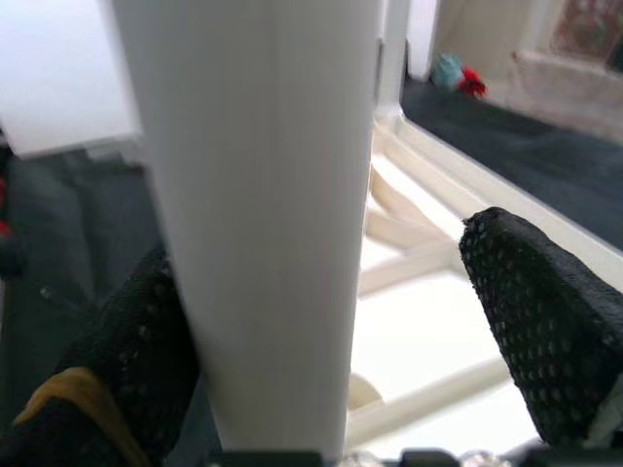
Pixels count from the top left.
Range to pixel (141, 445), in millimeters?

Approx. 61 mm.

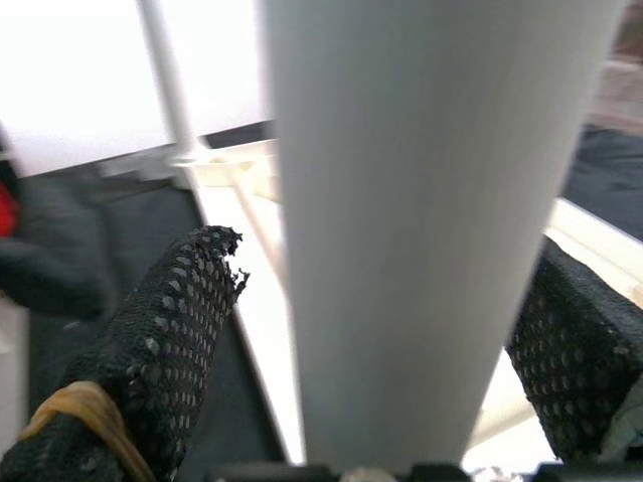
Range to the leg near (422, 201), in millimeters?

Approx. 56 mm.

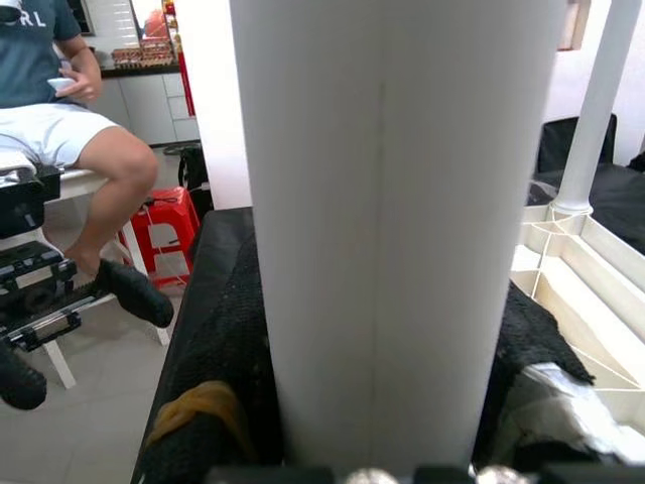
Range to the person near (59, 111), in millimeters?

Approx. 1089 mm.

